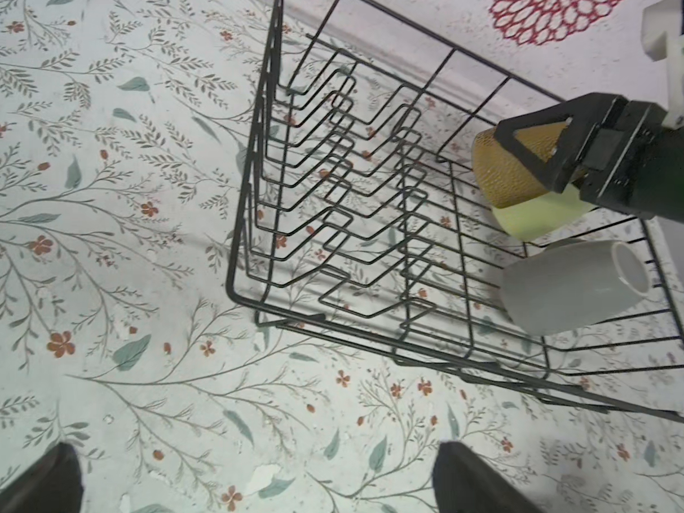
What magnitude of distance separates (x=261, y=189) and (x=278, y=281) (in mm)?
95

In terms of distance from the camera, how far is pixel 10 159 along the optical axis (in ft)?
0.861

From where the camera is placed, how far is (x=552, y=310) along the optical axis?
1.454ft

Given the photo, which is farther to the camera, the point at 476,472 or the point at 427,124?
the point at 427,124

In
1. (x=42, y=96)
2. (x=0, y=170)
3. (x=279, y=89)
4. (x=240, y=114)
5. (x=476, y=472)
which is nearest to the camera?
(x=476, y=472)

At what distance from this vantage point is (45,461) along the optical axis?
7.8 centimetres

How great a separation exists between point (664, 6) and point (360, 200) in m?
0.266

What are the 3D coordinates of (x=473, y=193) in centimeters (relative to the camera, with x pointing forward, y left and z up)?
(57.1, -17.3, 8.3)

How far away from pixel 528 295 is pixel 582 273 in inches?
2.10

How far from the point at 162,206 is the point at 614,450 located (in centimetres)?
56.5

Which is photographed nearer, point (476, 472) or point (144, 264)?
point (476, 472)

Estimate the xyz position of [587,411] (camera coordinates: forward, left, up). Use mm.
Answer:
(517, -277, -169)

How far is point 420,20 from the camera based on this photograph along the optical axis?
22.91 inches

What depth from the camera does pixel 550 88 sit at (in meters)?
0.700

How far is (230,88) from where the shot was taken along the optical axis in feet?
1.353

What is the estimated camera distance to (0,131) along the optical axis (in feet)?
0.871

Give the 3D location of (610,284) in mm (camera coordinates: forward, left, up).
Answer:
(405, -236, -24)

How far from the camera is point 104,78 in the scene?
0.333 m

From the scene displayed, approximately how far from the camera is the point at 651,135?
0.308 metres

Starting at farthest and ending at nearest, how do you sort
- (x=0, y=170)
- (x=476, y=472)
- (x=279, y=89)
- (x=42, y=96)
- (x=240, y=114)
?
(x=279, y=89), (x=240, y=114), (x=42, y=96), (x=0, y=170), (x=476, y=472)

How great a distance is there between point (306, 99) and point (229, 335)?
11.66 inches

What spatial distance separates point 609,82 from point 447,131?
293mm

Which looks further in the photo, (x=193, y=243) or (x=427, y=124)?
(x=427, y=124)
